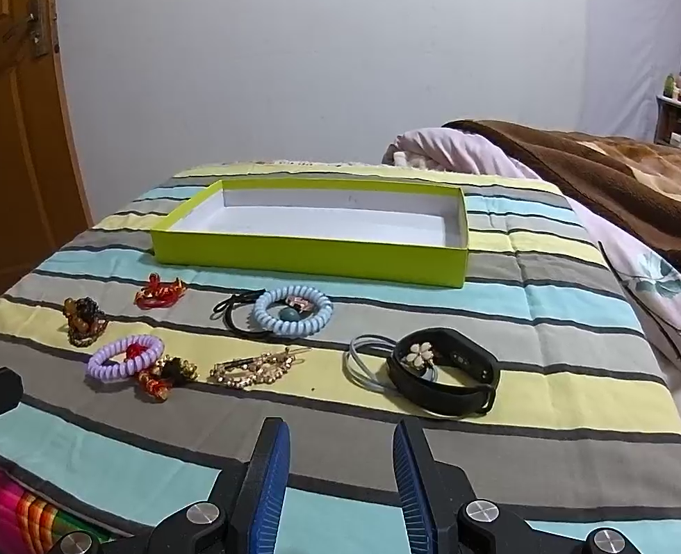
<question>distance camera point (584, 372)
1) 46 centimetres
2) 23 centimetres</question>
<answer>2</answer>
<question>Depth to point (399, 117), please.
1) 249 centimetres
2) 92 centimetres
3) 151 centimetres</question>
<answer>3</answer>
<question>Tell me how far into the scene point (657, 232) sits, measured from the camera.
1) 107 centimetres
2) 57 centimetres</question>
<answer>2</answer>
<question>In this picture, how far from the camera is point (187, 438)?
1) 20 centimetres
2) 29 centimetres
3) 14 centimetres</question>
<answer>1</answer>
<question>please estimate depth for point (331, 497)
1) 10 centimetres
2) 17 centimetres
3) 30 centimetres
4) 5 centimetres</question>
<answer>2</answer>
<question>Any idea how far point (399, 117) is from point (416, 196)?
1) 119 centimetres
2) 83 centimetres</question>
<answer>1</answer>
